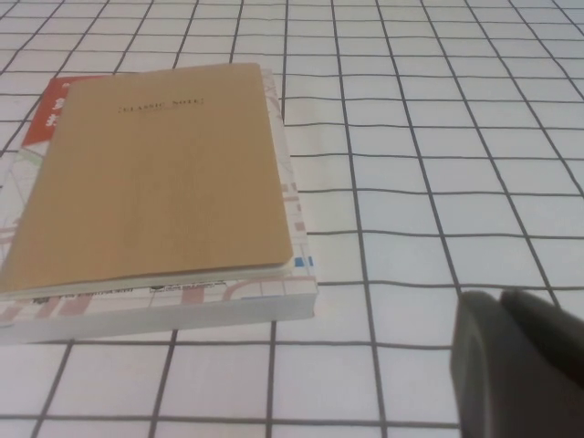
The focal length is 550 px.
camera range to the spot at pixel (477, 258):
31 cm
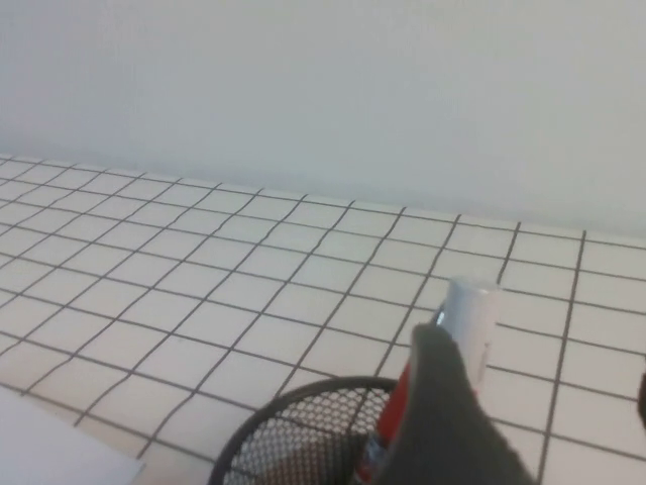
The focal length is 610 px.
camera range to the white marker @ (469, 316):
18 cm
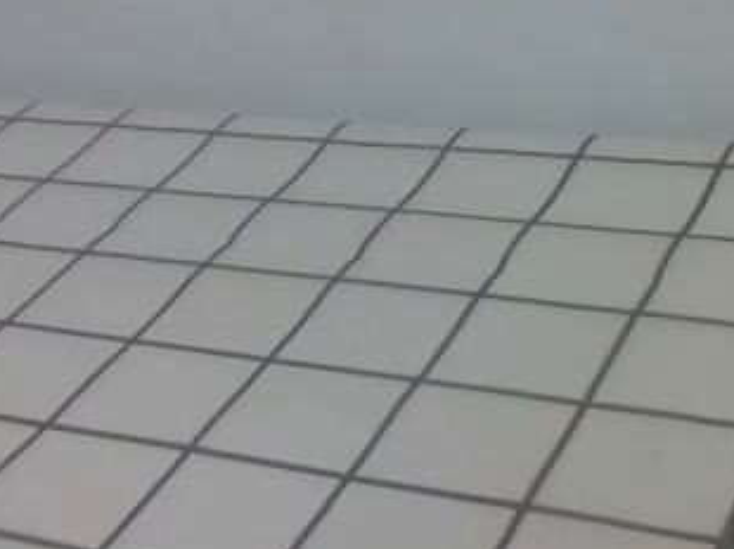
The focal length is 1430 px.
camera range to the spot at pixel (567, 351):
40 cm
